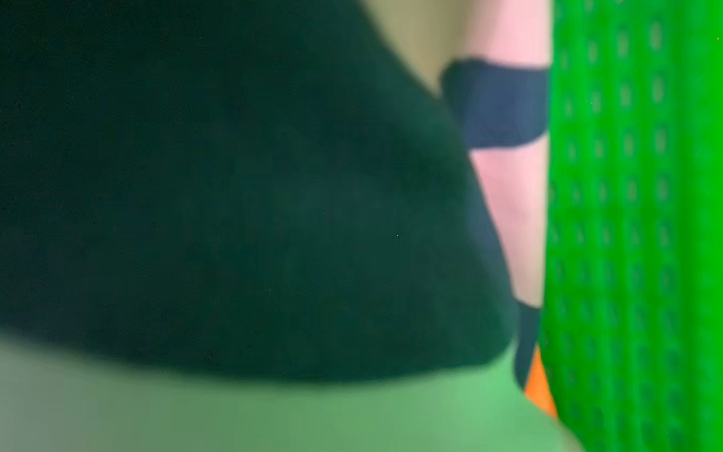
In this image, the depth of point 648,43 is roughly 3.3 inches.
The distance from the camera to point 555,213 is 4.3 inches.
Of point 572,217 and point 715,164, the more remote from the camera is point 572,217.
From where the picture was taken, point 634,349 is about 4.3 inches away.
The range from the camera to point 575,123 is 3.9 inches.
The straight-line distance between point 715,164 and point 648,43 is 1.3 inches.
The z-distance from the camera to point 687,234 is 3.6 inches.
